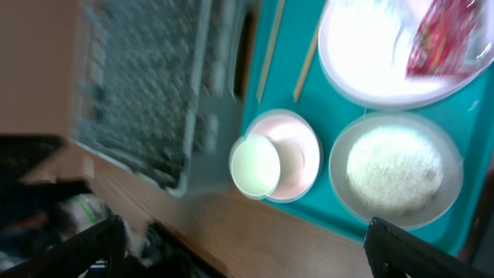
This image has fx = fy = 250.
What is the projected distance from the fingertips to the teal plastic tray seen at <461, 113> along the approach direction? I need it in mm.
178
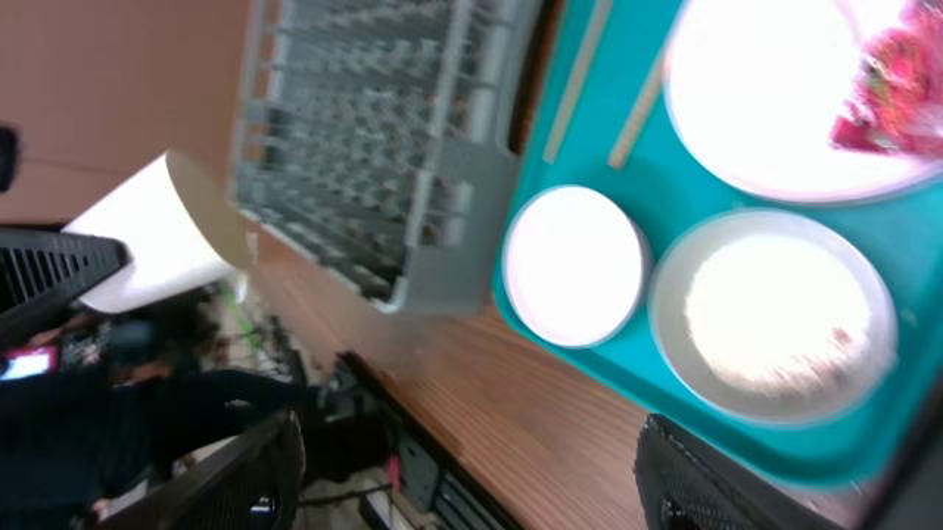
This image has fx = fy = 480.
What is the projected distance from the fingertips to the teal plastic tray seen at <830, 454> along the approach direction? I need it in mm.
139
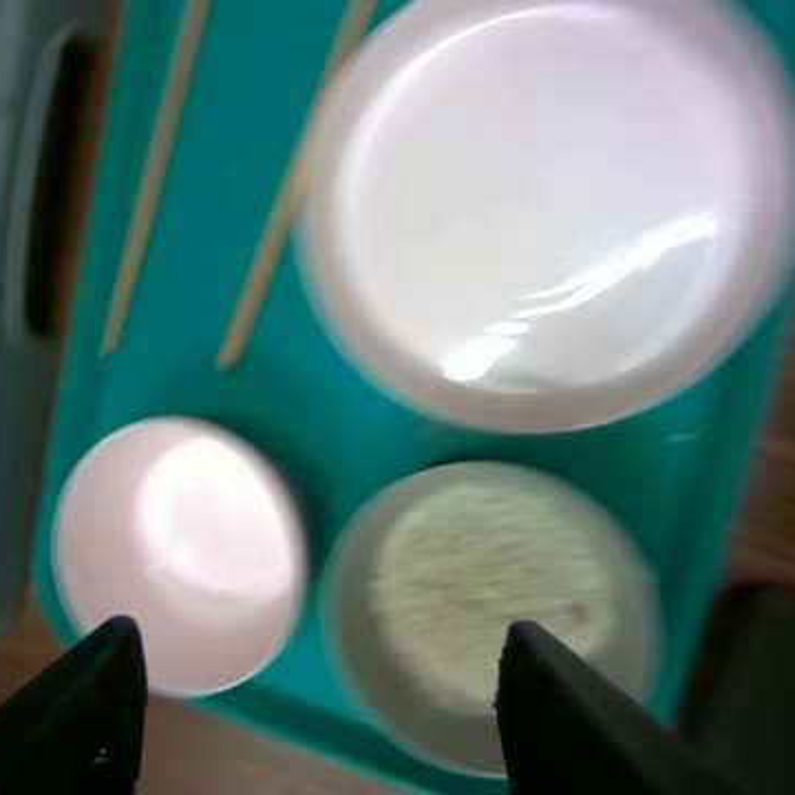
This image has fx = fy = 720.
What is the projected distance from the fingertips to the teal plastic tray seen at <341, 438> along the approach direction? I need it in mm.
220
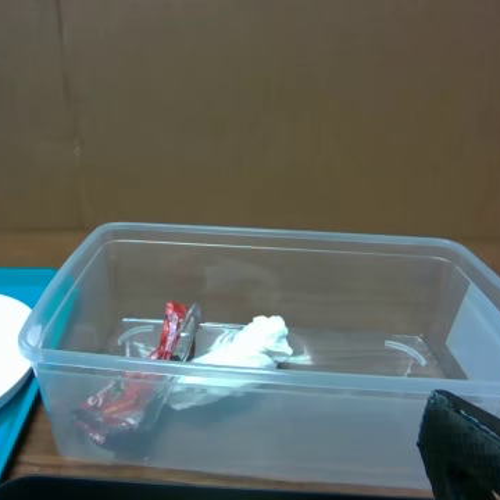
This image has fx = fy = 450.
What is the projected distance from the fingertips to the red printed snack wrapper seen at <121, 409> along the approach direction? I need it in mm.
133
